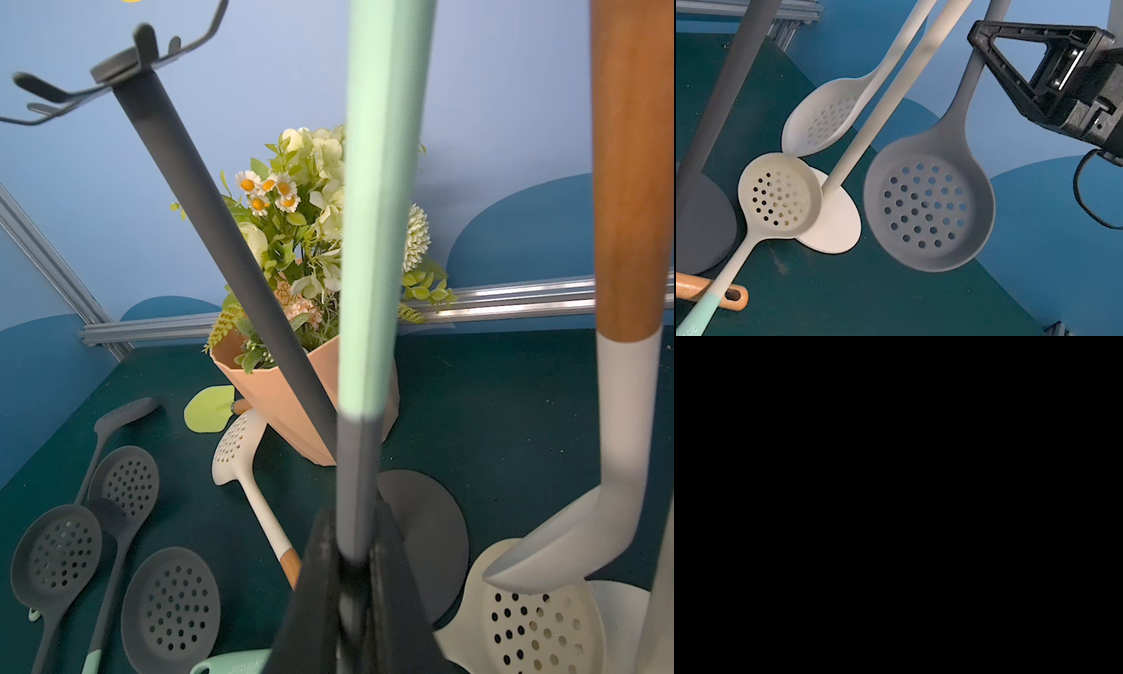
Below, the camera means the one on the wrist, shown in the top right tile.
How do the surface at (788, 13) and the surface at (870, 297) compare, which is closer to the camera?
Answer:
The surface at (870, 297).
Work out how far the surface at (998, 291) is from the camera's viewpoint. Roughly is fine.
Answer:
681 millimetres.
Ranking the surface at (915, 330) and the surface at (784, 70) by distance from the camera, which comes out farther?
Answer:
The surface at (784, 70).
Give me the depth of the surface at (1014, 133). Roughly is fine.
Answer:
687 millimetres.
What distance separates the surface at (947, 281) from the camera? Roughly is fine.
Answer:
607 millimetres.
